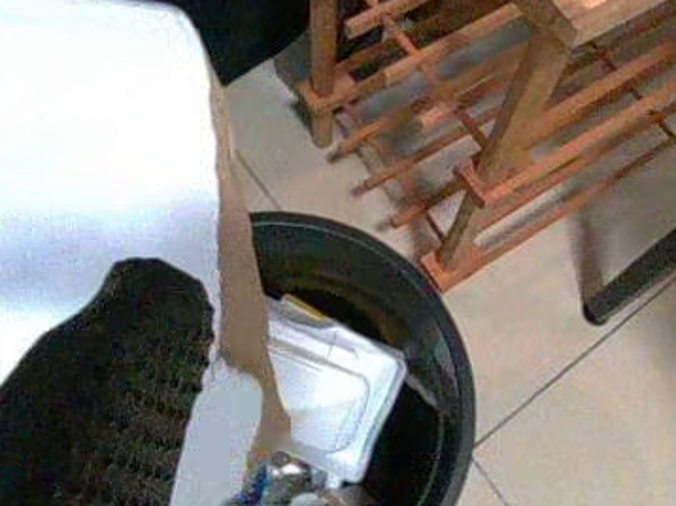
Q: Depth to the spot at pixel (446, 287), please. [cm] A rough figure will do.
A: 70 cm
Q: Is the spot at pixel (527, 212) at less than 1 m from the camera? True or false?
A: true
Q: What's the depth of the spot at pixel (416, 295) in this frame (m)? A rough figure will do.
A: 0.54 m
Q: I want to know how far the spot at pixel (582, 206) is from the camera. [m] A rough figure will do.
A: 0.74 m
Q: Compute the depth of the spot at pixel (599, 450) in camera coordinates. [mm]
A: 672 mm
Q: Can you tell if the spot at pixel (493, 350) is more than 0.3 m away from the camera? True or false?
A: true
